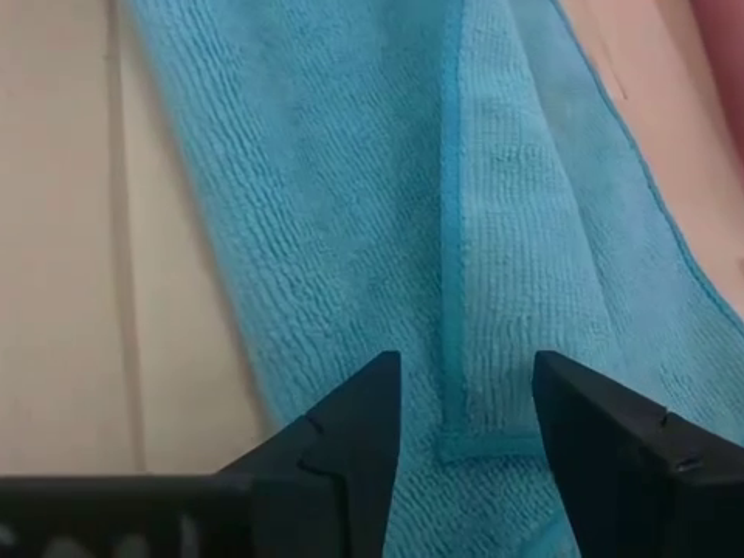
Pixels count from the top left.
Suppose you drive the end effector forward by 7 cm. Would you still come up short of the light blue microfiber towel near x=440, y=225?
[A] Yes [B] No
[B]

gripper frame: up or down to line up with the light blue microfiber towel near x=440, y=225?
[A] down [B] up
[B]

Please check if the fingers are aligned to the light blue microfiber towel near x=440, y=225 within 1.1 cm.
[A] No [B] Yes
[A]

